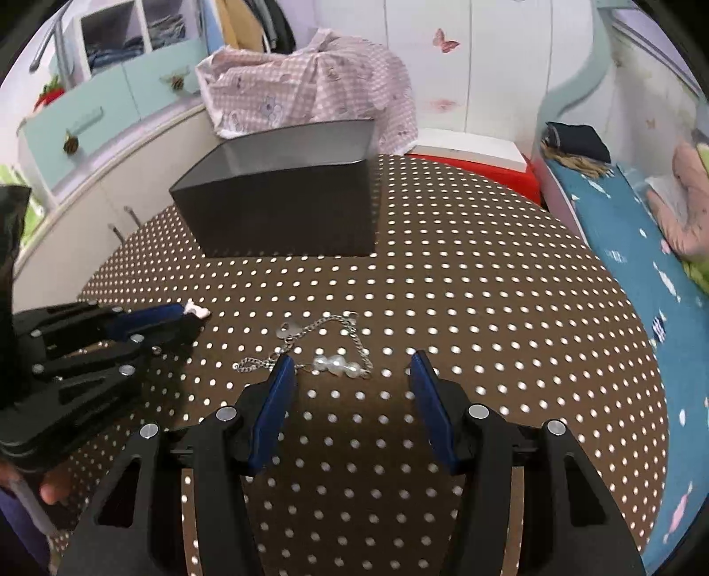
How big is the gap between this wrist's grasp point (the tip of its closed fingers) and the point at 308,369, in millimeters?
24

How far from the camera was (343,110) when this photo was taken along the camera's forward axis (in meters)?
0.655

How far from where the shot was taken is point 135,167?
53.3 centimetres

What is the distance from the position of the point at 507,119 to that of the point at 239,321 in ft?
4.976

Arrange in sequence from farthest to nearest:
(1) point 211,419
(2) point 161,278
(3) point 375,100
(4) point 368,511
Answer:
(3) point 375,100
(2) point 161,278
(4) point 368,511
(1) point 211,419

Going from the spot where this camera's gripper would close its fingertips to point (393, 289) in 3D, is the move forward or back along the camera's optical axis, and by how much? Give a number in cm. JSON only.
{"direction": "forward", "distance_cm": 3.5}

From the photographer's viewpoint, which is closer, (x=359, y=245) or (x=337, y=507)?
(x=337, y=507)

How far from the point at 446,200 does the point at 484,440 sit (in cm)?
20.4

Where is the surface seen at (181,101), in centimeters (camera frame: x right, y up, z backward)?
(-60.6, 69.8, -66.1)

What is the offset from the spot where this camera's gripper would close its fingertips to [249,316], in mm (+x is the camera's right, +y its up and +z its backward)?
(-64, 23, -35)

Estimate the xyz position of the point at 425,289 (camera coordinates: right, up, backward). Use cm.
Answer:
(4.6, 0.3, -16.1)

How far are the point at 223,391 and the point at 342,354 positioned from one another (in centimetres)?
7.0

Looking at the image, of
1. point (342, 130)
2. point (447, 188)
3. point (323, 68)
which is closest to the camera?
point (342, 130)

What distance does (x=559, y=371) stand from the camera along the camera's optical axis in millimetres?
114

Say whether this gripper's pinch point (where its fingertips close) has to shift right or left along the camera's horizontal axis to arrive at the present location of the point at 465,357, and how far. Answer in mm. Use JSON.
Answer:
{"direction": "right", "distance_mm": 59}

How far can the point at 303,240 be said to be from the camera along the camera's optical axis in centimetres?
18.0

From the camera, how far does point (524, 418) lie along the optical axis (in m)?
0.104

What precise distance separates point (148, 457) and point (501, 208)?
272mm

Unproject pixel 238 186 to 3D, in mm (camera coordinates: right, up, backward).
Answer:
(-68, 67, -149)

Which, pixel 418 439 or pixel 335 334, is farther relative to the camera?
pixel 335 334

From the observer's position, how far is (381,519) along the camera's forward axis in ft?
0.286

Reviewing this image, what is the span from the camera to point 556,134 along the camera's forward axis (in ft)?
2.531

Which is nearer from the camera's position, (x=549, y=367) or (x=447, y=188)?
(x=549, y=367)

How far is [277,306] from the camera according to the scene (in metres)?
0.166

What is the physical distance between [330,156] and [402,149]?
107.2cm

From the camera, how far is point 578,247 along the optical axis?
0.168 m

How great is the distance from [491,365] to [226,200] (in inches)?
7.30
